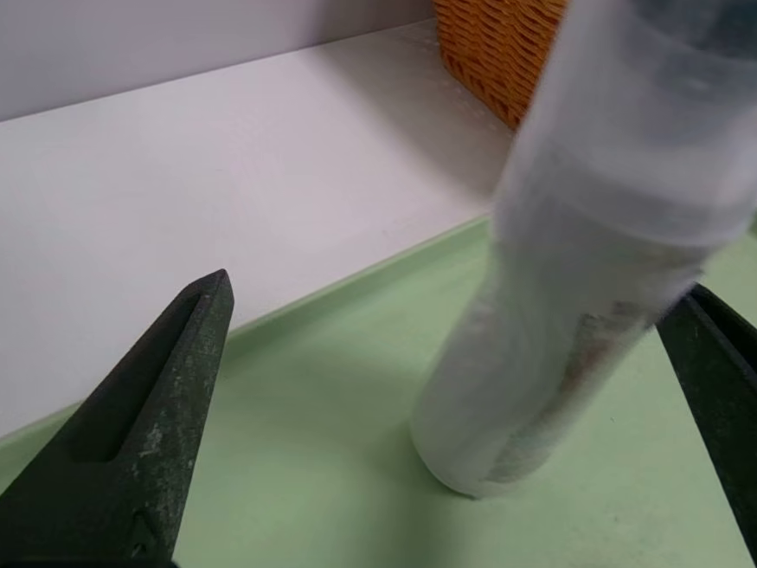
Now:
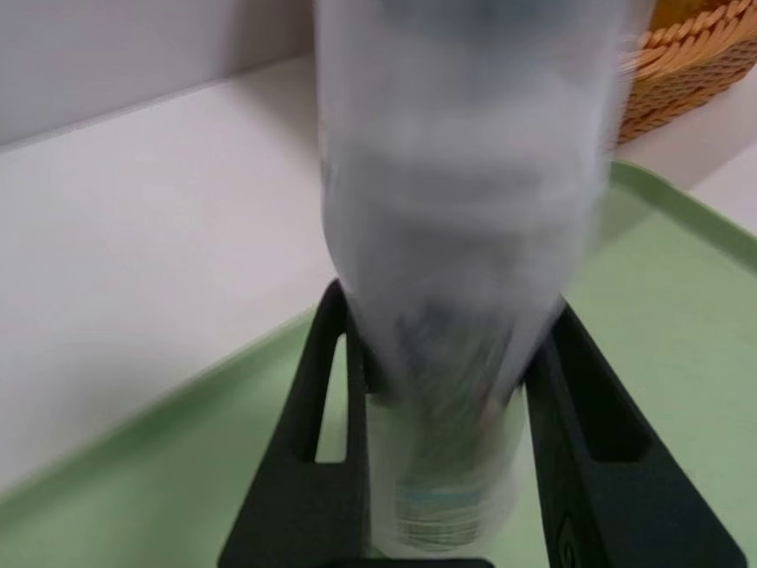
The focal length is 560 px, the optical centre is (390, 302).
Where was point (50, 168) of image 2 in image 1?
[152, 118]
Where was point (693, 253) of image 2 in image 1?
[743, 249]
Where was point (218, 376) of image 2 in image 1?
[300, 312]
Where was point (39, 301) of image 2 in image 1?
[142, 234]
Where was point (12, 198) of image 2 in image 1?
[119, 142]
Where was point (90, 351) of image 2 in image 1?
[186, 281]
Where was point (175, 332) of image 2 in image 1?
[260, 273]
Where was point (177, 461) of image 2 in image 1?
[262, 381]
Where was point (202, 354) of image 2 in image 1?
[284, 294]
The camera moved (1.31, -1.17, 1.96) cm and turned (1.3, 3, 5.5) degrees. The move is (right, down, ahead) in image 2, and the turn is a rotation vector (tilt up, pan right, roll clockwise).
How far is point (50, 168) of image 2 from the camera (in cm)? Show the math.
Same point in image 1: (152, 118)
Lens distortion: small
Without the rotation = (152, 118) rotated by (-1.3, -3, -5.5) degrees = (102, 153)
Shift in x = 102 - 50 = 52 px
Pixels from centre = 102 - 390 = -288 px
Depth = (focal length * move right - pixels from centre * move ahead) / shift = (560 * 1.31 - (-288) * 1.96) / 52 = (733.6 - (-564.48)) / 52 = 1298.08 / 52 = 25.0 cm
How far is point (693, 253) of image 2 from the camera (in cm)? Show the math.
Same point in image 1: (743, 249)
Lens distortion: small
Without the rotation = (743, 249) rotated by (-1.3, -3, -5.5) degrees = (697, 232)
Shift in y = 232 - 253 = -21 px
Pixels from centre = 232 - 302 = -70 px
Depth = (focal length * move down - pixels from centre * move ahead) / shift = (560 * (-1.17) - (-70) * 1.96) / (-21) = (-655.2 - (-137.2)) / (-21) = -518 / (-21) = 24.7 cm
